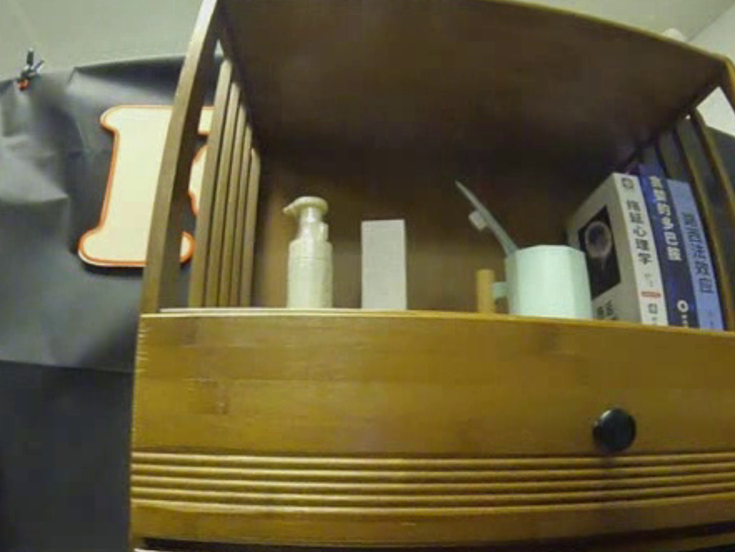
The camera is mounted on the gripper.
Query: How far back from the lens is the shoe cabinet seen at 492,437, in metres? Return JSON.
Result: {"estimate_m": 0.267}
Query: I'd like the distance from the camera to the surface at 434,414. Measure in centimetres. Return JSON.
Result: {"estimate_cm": 27.1}
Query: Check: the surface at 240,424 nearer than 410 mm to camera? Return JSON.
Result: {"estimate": true}
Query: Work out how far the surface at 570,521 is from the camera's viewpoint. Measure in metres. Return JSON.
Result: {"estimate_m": 0.251}
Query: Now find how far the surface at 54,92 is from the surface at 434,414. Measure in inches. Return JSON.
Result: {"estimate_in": 33.5}
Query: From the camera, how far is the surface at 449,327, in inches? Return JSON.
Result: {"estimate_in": 11.4}
